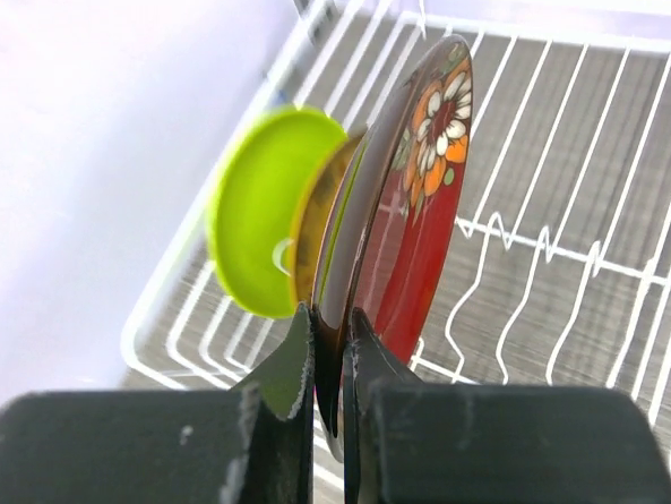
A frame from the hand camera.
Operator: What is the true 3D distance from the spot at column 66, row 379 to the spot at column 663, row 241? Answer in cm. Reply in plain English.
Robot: Between the spot at column 66, row 379 and the spot at column 663, row 241, the distance is 48.8 cm.
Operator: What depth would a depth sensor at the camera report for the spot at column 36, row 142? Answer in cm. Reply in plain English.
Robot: The depth of the spot at column 36, row 142 is 30.5 cm.
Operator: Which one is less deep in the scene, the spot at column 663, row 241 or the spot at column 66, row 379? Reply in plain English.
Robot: Measured from the camera, the closer of the spot at column 663, row 241 and the spot at column 66, row 379 is the spot at column 663, row 241.
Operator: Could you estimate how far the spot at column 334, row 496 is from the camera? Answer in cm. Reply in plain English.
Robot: The spot at column 334, row 496 appears at a camera distance of 31.6 cm.
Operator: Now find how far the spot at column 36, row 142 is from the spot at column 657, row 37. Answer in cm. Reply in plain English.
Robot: The segment joining the spot at column 657, row 37 and the spot at column 36, row 142 has a length of 47.2 cm.
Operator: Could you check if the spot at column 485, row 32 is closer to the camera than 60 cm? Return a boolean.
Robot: true
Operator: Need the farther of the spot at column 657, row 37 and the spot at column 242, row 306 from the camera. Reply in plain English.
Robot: As for the spot at column 657, row 37 and the spot at column 242, row 306, the farther away is the spot at column 657, row 37.
